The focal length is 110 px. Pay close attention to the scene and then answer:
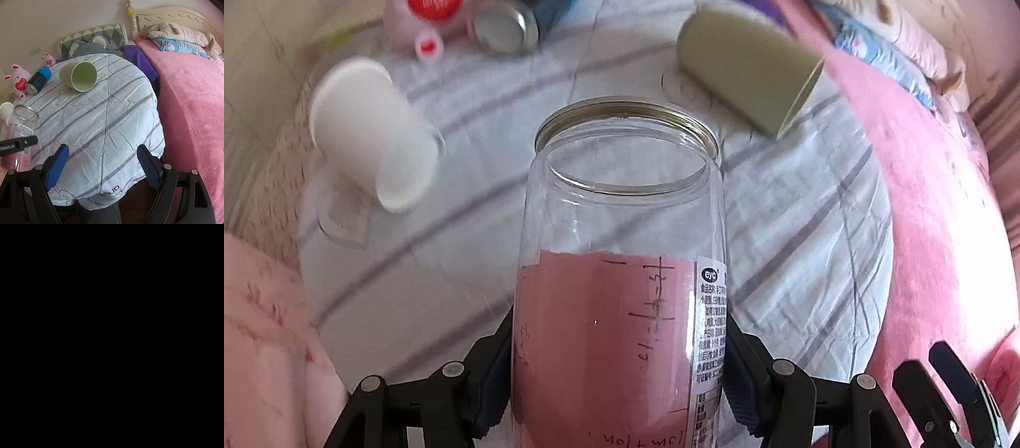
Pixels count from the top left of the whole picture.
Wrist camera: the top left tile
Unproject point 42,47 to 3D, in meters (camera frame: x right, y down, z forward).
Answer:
(-0.905, -0.896, 1.004)

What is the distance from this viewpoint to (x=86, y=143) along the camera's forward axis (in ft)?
0.574

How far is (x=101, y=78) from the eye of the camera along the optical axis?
0.293 meters

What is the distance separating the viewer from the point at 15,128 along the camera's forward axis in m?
0.128

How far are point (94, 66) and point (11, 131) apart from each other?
0.786ft

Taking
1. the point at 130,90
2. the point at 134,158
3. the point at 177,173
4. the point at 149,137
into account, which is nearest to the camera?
the point at 177,173

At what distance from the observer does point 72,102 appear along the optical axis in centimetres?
24.8

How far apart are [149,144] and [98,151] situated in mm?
118

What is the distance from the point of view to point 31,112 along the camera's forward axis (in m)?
0.261

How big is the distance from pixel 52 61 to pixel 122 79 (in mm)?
908

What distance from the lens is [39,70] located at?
1.060 feet

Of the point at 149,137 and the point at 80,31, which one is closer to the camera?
the point at 149,137

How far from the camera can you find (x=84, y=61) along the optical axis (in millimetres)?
228

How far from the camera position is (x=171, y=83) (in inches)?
18.57

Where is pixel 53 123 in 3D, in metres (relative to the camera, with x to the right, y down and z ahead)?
(-0.135, 0.026, 0.217)

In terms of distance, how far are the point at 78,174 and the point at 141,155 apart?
0.107 m

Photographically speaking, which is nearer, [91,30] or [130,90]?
[130,90]
